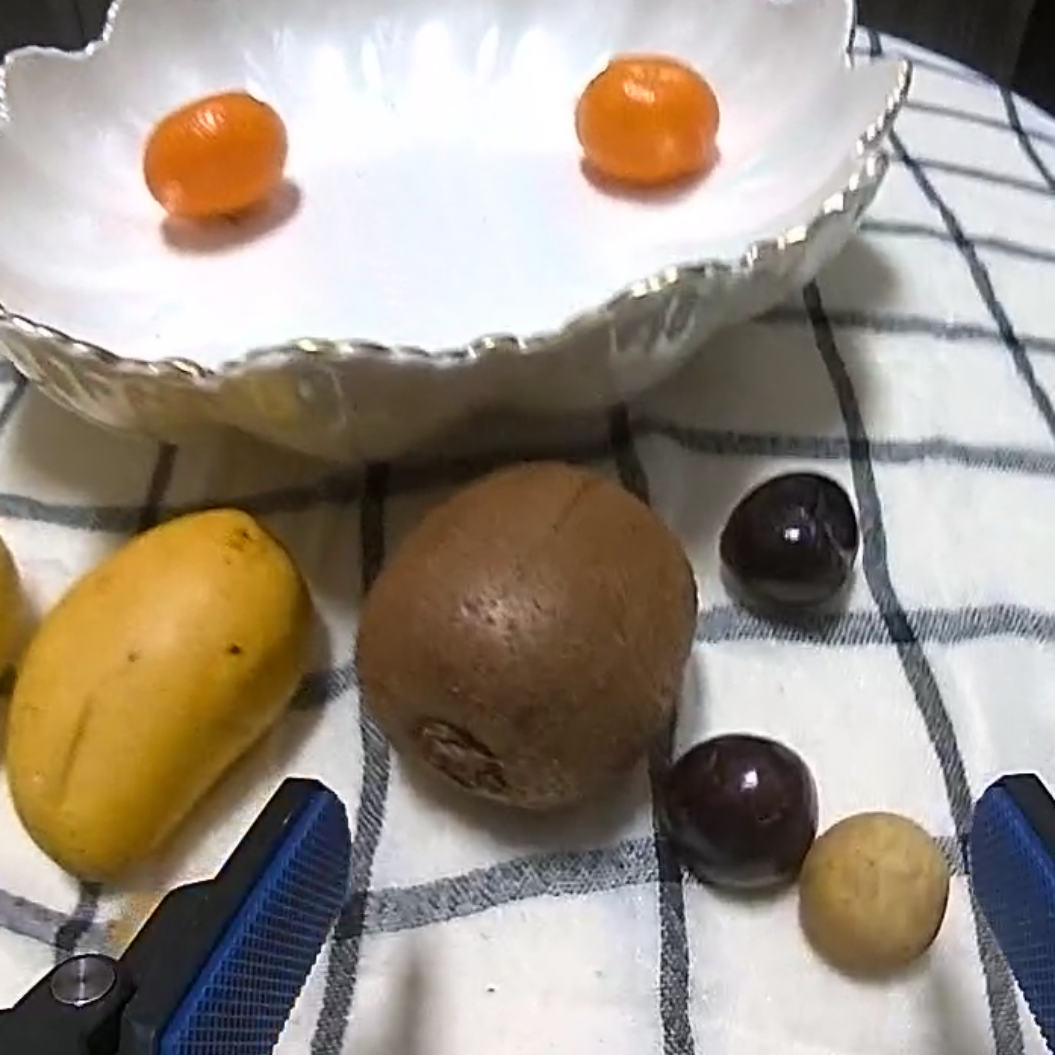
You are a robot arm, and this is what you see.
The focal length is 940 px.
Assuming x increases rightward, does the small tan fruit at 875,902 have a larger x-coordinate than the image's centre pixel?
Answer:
yes
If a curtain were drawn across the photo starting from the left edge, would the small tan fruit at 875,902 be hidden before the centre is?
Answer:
no
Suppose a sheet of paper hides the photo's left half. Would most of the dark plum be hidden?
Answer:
no
